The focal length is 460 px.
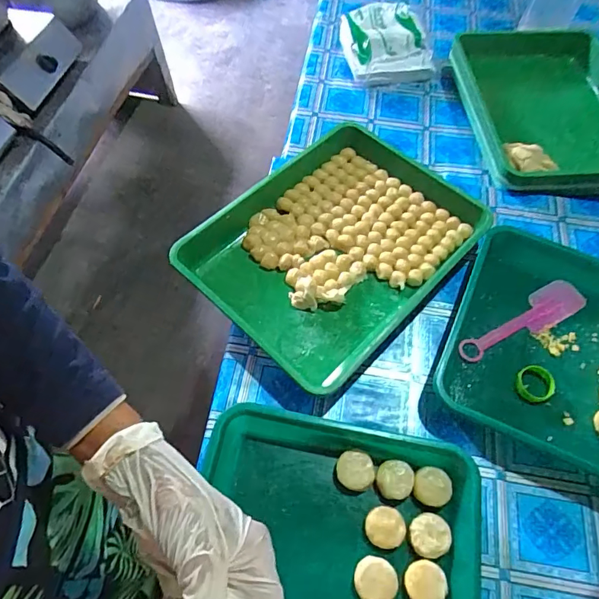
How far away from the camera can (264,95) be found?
5.836 feet

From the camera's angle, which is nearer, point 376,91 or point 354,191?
point 354,191

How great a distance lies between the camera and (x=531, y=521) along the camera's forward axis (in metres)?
0.484

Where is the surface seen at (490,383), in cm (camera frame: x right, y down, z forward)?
(23.0, 10.1, 55.0)

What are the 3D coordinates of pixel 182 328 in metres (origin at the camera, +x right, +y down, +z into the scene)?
(-0.354, 0.087, 1.393)

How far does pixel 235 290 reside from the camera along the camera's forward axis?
23.57 inches

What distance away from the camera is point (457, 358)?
56.4cm

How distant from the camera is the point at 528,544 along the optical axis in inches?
18.62

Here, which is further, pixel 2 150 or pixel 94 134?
pixel 94 134

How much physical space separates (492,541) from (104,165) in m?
1.643

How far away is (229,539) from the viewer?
12.50 inches

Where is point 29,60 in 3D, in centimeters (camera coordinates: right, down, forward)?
(-67.5, -59.7, 114.5)

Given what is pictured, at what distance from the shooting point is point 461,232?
630mm

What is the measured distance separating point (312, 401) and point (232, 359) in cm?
11.0

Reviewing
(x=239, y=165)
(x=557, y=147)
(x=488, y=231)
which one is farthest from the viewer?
(x=239, y=165)

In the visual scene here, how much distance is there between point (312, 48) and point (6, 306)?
0.791 metres

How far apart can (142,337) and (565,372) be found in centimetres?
116.4

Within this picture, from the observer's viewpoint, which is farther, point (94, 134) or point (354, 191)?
point (94, 134)

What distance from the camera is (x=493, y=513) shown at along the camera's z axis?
1.599 ft

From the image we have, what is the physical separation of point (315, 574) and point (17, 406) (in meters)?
0.321

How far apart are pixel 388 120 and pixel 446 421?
0.550 meters

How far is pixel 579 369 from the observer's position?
22.16 inches

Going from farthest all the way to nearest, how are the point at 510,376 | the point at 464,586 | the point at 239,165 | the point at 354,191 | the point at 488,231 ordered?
1. the point at 239,165
2. the point at 354,191
3. the point at 488,231
4. the point at 510,376
5. the point at 464,586
